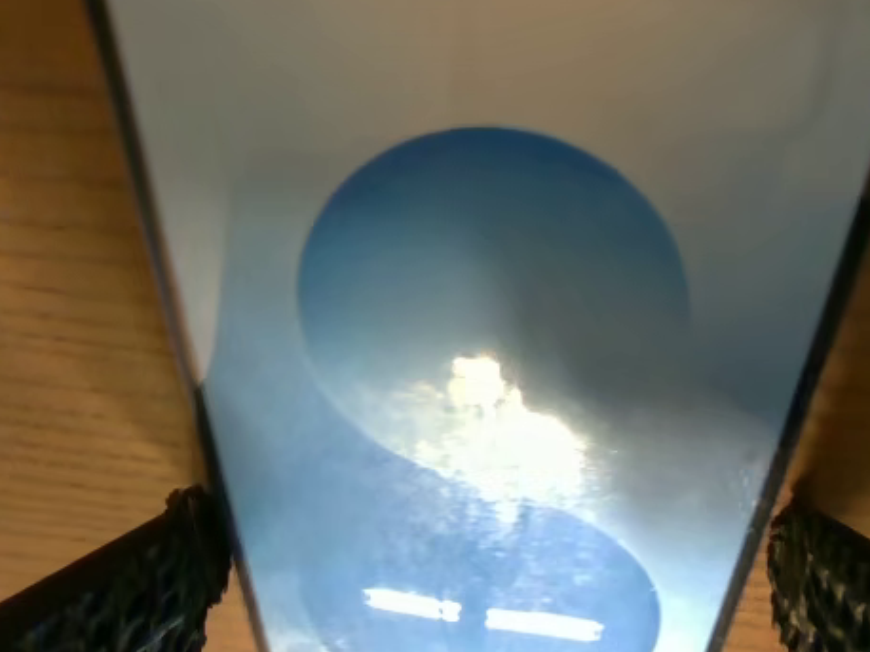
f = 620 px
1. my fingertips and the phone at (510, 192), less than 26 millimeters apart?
Nope.
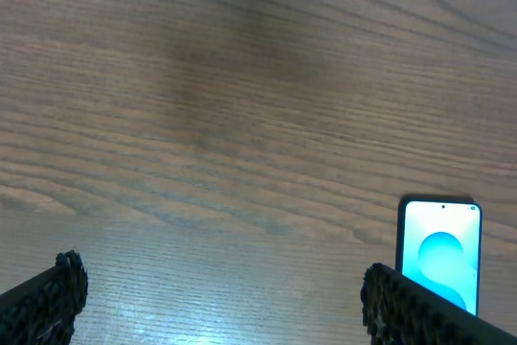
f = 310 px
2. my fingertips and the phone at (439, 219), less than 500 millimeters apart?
Yep.
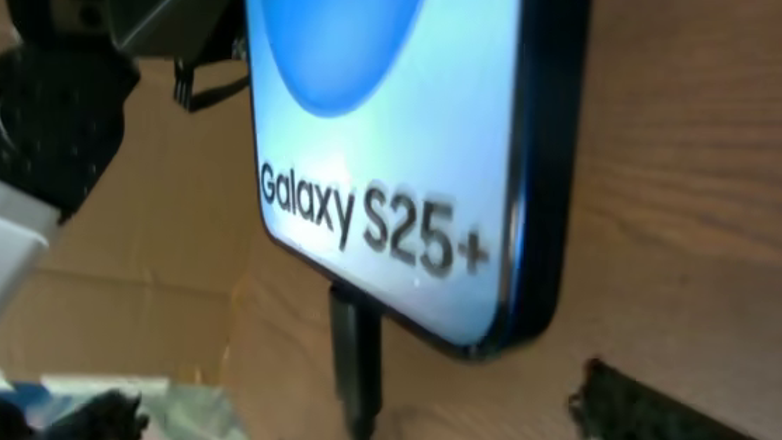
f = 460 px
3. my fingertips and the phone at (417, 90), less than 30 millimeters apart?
Nope.
